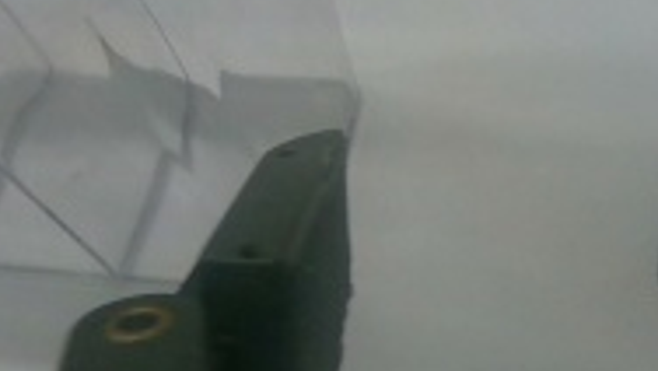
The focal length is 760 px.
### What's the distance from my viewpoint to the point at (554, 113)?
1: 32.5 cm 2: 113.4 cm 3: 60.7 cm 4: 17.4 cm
4

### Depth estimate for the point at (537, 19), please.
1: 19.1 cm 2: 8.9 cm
1

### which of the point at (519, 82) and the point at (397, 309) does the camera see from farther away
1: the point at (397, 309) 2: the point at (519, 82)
2

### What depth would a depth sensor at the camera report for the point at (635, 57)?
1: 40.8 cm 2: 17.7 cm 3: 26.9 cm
2

